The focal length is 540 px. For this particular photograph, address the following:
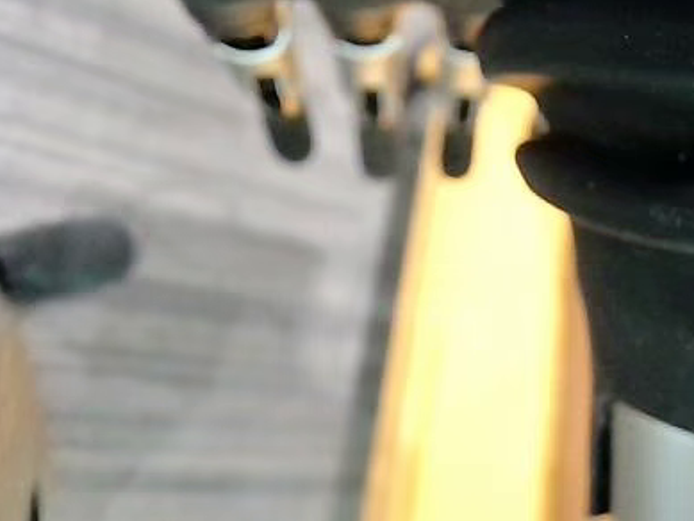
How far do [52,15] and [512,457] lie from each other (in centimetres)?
59.0

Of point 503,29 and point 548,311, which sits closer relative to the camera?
point 503,29

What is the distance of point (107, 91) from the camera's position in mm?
551

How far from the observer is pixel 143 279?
0.55m

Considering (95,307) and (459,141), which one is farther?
(95,307)

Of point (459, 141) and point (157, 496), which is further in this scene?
point (157, 496)

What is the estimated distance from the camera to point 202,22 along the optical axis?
0.12 m

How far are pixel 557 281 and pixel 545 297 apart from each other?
2.3 centimetres

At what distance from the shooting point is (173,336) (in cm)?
55.1

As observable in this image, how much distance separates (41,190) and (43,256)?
0.06 meters

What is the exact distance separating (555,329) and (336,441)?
0.897 ft

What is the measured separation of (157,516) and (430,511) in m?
0.27

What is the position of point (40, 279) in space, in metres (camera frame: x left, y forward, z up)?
(0.277, 0.514, -0.018)

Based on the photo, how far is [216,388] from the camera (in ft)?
1.84

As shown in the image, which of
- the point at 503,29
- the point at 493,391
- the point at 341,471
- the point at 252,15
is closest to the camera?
the point at 503,29

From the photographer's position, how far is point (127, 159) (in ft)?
1.81

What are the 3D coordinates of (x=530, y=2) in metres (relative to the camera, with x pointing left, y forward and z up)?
(-0.022, 0.063, 0.031)

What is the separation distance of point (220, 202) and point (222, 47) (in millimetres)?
462

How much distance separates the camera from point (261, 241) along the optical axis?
59.6cm

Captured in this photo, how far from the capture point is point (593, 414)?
0.08 metres

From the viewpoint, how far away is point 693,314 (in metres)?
0.06

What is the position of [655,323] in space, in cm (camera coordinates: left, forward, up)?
(-4.0, 6.6, -0.8)

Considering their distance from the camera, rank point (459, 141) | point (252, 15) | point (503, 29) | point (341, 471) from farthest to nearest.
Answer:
1. point (341, 471)
2. point (459, 141)
3. point (252, 15)
4. point (503, 29)
